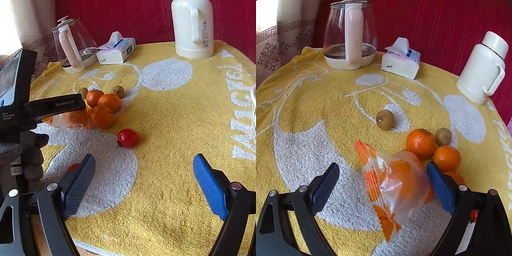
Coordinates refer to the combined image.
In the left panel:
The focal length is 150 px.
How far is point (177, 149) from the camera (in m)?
0.196
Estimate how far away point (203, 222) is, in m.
0.119
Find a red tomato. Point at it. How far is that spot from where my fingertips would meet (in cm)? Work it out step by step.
Where the fingertips would meet: pixel (144, 158), depth ≈ 12.9 cm
Red tomato: pixel (127, 138), depth ≈ 20.1 cm
Forward = object depth - fingertip depth = 20.1 - 12.9 = 7.2 cm
Right of the fingertips ≈ -2.1 cm
Down from the fingertips ≈ -0.7 cm
Distance = √(forward² + right² + down²) = √(7.2² + (-2.1)² + (-0.7)²) = 7.5 cm
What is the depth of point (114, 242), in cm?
11.4
